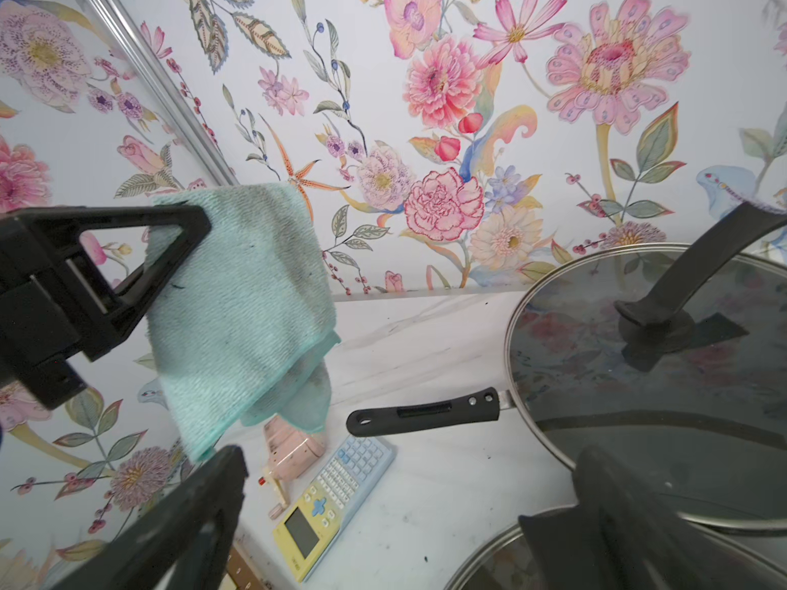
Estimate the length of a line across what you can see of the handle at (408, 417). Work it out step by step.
Real span: about 16.6 cm
Opposite edges: (347, 428), (499, 402)
Span in pixels = sqrt((499 - 347)^2 + (428 - 402)^2) = 154 px
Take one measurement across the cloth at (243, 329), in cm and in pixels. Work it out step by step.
Real span: about 15.4 cm
Opposite edges: (211, 189), (264, 420)
Span in pixels = sqrt((264 - 211)^2 + (420 - 189)^2) = 237 px
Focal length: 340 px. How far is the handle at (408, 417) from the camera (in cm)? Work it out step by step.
Distance from the camera = focal length * real span / span in pixels = 340 * 16.6 / 154 = 36.6 cm
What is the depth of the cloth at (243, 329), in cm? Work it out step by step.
Distance from the camera = focal length * real span / span in pixels = 340 * 15.4 / 237 = 22.1 cm
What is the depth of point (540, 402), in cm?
35.1
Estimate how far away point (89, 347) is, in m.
0.149
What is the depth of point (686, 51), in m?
0.387
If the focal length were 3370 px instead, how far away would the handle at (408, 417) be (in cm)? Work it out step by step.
Distance from the camera = focal length * real span / span in pixels = 3370 * 16.6 / 154 = 363.3 cm
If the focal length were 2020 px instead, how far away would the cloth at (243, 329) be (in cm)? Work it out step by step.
Distance from the camera = focal length * real span / span in pixels = 2020 * 15.4 / 237 = 131.3 cm
